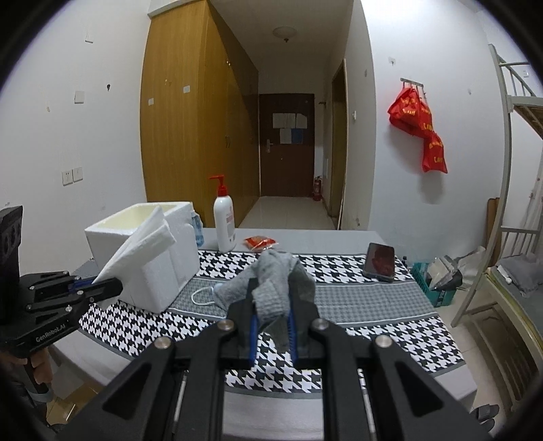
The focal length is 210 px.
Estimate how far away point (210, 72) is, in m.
1.380
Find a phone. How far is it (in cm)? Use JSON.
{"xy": [379, 261], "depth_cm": 46.1}
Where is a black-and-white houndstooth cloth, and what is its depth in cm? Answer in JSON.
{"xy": [369, 322], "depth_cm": 30.6}
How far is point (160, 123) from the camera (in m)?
1.374
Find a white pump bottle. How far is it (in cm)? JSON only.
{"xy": [224, 223], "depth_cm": 51.4}
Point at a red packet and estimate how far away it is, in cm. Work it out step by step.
Location: (259, 242)
Endpoints: (246, 246), (276, 241)
Size in the image = √((276 - 246)² + (246 - 241)²) = 30 px
Physical size ≈ 8.3 cm
Depth = focal length · physical size / size in the image = 210 · 8.3 / 30 = 58.1 cm
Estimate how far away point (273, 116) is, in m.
3.526
